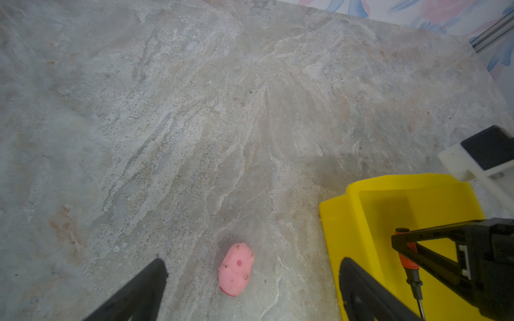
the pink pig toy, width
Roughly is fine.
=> 3 cm.
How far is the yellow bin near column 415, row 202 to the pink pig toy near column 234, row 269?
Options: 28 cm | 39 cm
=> 28 cm
